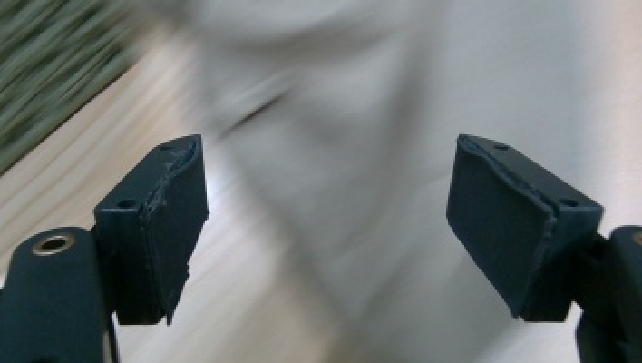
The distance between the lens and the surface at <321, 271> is 140 mm.
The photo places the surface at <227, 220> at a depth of 147 mm.
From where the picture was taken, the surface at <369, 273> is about 140 mm away.
